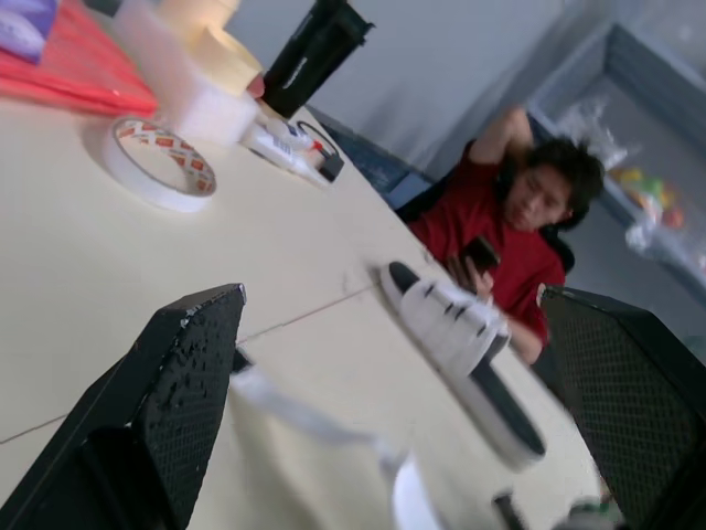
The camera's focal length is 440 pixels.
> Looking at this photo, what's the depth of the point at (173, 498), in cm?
Around 6.6 cm
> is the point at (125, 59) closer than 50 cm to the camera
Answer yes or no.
Yes
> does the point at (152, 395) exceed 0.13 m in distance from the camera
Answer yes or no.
No
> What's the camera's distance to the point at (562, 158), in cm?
Around 110.4 cm
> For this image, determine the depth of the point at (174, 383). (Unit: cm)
Around 6.6 cm
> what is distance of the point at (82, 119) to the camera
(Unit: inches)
Around 12.2 in
